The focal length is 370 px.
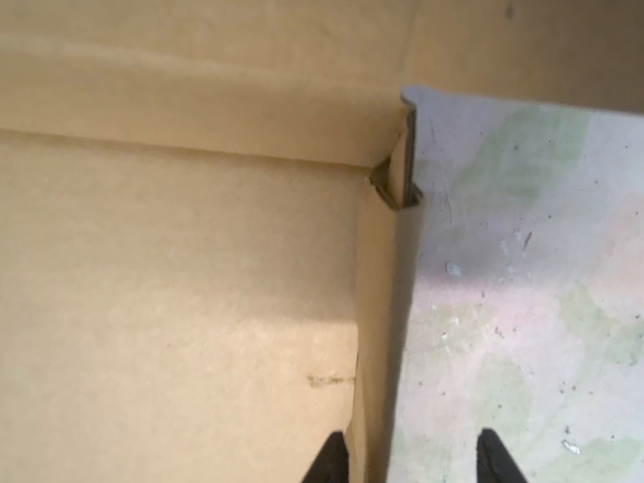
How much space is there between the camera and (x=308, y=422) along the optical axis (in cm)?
14.5

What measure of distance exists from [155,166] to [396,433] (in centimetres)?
12.3

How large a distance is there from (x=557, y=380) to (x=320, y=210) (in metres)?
0.12

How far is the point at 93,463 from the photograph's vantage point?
15.2cm

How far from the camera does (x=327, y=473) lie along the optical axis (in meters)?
0.08

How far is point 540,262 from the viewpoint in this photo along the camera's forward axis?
124 millimetres

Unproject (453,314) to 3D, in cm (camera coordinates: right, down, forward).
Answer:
(4.9, 2.6, 13.1)

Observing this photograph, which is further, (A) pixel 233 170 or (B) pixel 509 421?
(B) pixel 509 421

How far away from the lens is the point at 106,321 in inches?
5.36

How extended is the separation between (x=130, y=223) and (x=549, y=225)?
0.14 m

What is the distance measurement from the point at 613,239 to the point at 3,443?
224 millimetres

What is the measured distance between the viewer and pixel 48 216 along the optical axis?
0.13m

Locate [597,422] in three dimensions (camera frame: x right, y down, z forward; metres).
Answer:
(0.120, 0.075, 0.141)

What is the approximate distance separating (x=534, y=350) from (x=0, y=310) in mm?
180

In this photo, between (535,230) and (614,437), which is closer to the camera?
(535,230)

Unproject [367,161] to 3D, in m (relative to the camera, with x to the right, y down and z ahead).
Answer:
(0.015, -0.024, 0.118)

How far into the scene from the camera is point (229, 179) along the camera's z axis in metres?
0.12

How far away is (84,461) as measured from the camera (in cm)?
15.2

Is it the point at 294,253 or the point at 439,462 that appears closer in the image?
the point at 294,253

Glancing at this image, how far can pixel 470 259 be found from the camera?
0.12m

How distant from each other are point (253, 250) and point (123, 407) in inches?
2.73
